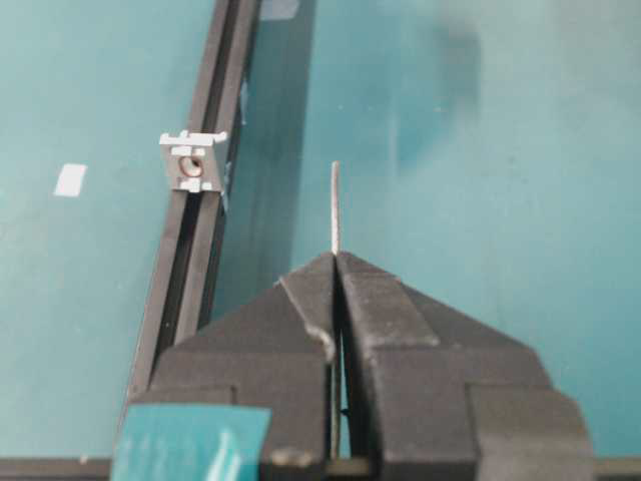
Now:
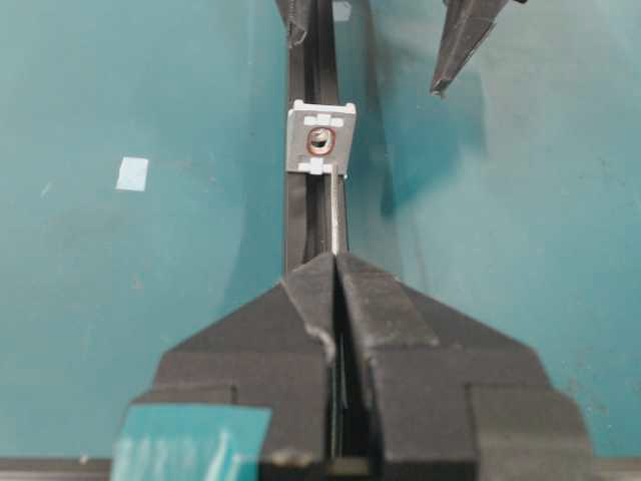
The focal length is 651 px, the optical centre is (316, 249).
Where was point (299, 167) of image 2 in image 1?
[181, 186]
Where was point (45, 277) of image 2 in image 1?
out of view
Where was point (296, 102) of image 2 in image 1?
[163, 136]
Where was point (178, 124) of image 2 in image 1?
[116, 132]
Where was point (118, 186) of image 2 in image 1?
[56, 193]
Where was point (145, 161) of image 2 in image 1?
[83, 168]
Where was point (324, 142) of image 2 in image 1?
[197, 166]
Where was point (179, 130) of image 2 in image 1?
[116, 138]
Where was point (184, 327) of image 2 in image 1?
[92, 319]
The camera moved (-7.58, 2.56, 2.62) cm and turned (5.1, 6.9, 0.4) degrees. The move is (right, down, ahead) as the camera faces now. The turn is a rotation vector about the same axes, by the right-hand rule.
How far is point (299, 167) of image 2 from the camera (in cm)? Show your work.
Match in image 1: (181, 186)
Lens distortion: small
With the camera's turn undone = (181, 186) rotated by (-5.1, -6.9, -0.4) degrees = (97, 244)
Disparity in x = 97 − 299 = -202 px
Pixels from centre = 97 − 316 = -219 px
Depth = (focal length × move right − pixels from centre × move ahead) / disparity = (651 × (-7.58) − (-219) × 2.62) / (-202) = (-4934.58 − (-573.78)) / (-202) = -4360.8 / (-202) = 21.6 cm
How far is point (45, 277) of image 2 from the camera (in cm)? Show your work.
Match in image 1: out of view, so can't triangulate
Depth ≈ 22.5 cm
